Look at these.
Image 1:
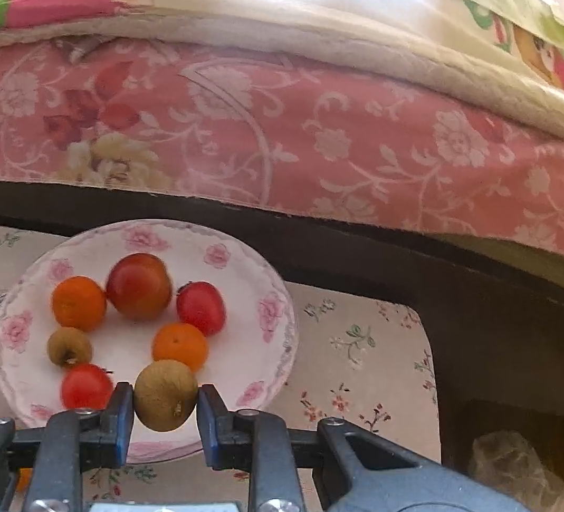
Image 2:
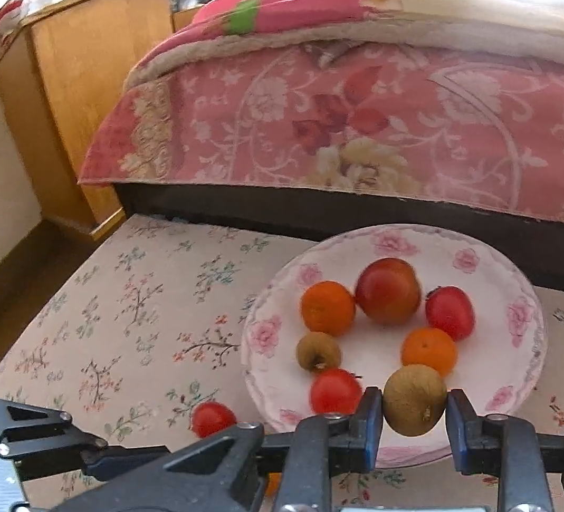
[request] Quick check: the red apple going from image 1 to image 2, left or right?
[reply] right
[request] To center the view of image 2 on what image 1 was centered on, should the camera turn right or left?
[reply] right
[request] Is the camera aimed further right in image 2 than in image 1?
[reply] no
